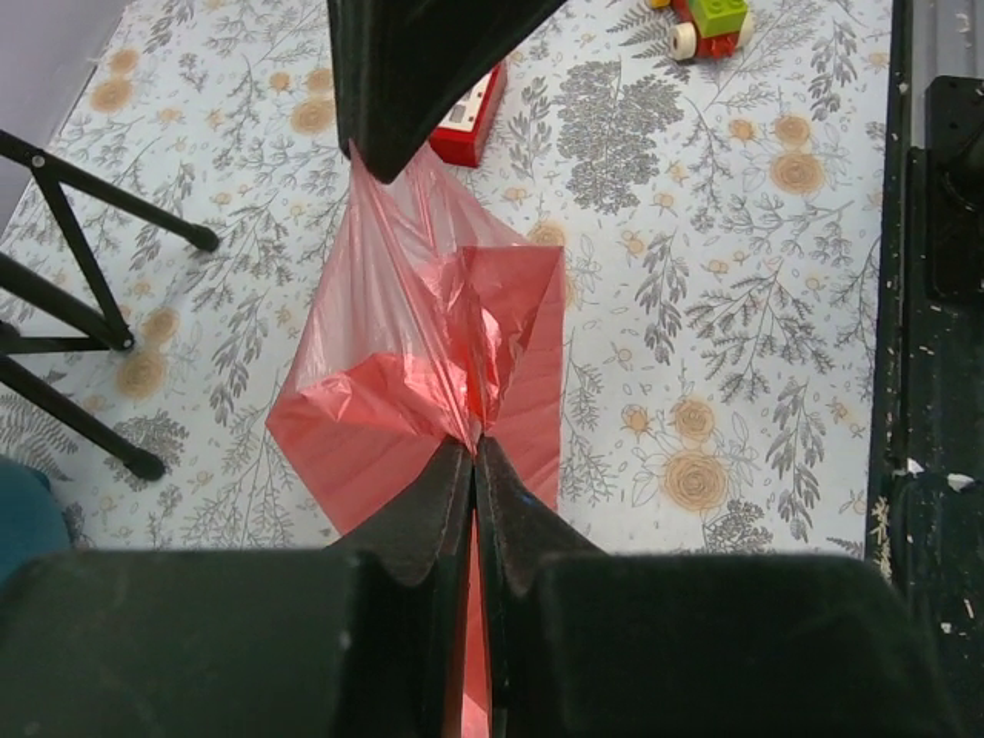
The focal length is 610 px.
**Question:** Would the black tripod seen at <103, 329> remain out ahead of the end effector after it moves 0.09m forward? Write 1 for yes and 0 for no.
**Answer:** 1

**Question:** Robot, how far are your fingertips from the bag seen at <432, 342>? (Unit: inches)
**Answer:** roughly 1.1in

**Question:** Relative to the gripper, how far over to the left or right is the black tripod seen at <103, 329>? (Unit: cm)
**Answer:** 27.3cm left.

